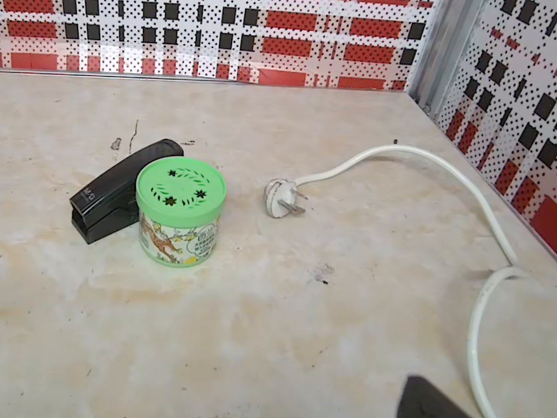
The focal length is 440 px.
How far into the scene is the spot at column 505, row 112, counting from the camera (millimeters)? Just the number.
571
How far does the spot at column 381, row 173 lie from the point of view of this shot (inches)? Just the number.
18.7
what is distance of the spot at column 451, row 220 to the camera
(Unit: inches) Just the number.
17.3
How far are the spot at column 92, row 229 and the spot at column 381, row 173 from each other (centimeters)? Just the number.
29.2
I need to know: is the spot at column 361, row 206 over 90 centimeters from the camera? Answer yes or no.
no
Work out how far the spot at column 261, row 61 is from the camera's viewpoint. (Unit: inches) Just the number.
24.6
